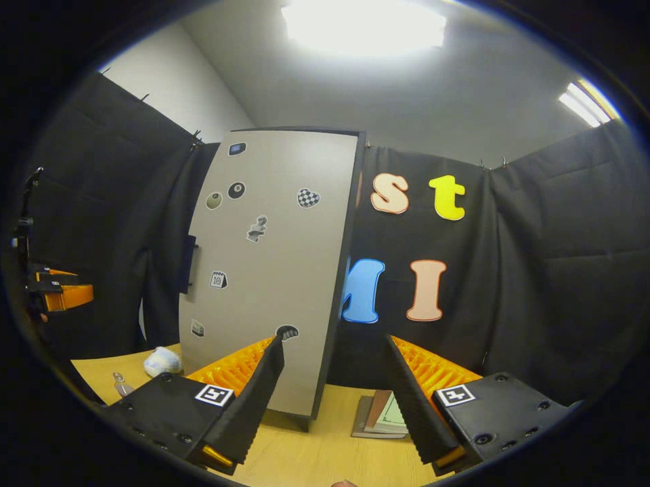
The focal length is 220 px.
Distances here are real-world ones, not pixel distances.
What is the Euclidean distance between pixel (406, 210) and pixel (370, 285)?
~41.8 centimetres.
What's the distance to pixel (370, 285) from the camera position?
~84.3 centimetres.
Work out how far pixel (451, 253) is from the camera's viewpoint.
~82.4 centimetres.
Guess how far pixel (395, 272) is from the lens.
~84.8 centimetres.
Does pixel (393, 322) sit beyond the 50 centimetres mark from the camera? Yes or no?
Yes.
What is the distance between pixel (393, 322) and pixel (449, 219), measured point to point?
~57.8 centimetres.
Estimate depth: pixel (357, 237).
~91.0 centimetres.
